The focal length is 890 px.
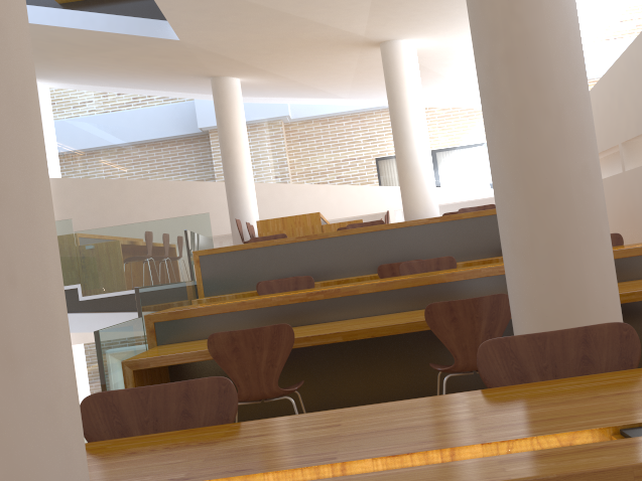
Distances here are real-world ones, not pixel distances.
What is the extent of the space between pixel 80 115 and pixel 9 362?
15075mm

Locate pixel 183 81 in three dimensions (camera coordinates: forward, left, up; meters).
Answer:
(13.81, 2.11, 2.46)

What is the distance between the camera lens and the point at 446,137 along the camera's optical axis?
14994 mm

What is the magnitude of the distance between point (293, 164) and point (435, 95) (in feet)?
8.69

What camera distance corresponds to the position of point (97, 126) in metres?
15.3

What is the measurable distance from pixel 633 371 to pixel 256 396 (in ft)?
7.71

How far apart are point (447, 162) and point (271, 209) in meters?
3.06

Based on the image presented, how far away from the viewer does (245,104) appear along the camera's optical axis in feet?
49.7

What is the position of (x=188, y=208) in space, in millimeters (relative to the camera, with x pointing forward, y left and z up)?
(14924, 2197, 528)

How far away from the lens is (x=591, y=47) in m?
9.01

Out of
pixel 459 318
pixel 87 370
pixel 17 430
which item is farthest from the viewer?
pixel 87 370

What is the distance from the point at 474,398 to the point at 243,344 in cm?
223

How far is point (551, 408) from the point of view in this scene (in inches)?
63.5

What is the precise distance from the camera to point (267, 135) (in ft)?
49.7

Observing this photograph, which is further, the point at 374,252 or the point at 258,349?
the point at 374,252

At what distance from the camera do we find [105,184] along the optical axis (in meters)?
15.0

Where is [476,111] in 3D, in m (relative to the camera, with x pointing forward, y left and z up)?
(14.98, -2.61, 2.18)

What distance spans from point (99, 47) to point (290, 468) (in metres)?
10.8

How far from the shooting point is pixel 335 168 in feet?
49.4

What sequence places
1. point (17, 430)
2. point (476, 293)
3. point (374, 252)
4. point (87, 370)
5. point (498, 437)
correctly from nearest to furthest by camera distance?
point (17, 430) < point (498, 437) < point (476, 293) < point (374, 252) < point (87, 370)

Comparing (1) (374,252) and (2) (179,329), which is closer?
(2) (179,329)

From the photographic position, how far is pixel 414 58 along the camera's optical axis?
10.7 m

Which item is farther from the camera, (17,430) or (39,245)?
(39,245)
